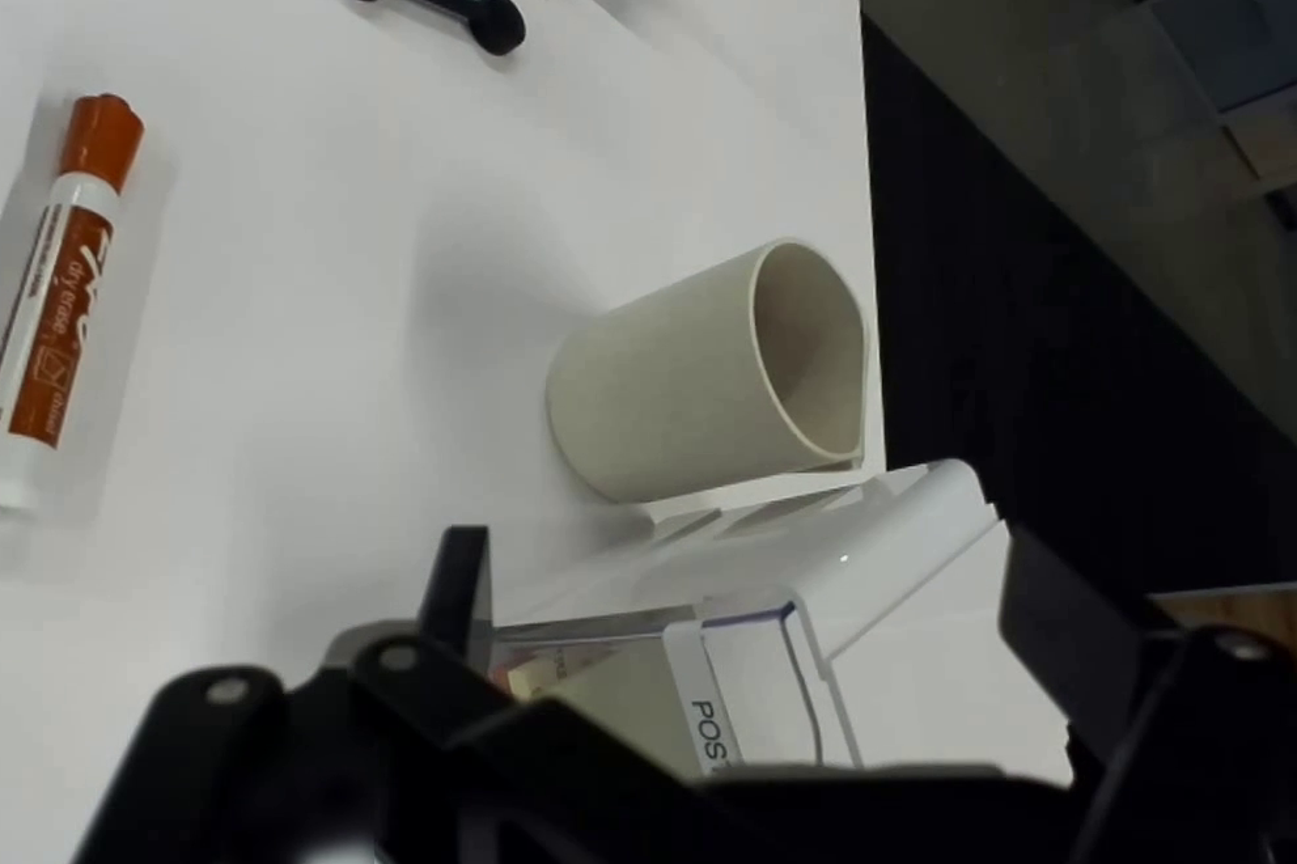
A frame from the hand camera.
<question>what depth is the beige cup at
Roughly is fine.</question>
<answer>32cm.</answer>
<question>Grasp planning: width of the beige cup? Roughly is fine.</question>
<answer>7cm.</answer>
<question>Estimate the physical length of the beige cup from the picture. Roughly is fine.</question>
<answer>12cm.</answer>
